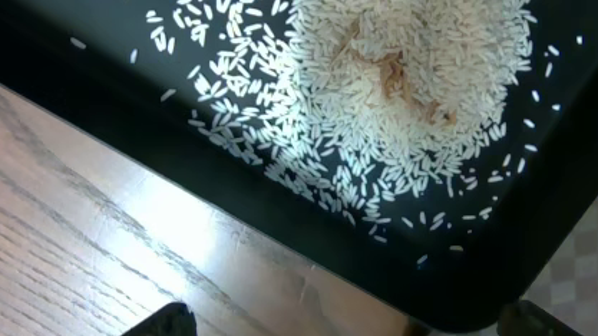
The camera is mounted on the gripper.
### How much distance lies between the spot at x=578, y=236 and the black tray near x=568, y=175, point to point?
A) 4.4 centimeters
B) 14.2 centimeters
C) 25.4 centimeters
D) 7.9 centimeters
A

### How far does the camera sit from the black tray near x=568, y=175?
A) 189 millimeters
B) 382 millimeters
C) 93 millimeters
A

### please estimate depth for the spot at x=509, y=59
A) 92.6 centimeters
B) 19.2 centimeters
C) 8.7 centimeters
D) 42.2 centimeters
B

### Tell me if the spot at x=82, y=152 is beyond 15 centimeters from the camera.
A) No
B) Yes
B

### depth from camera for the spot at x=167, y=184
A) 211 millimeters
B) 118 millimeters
A

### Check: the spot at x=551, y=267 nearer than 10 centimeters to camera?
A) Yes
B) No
B

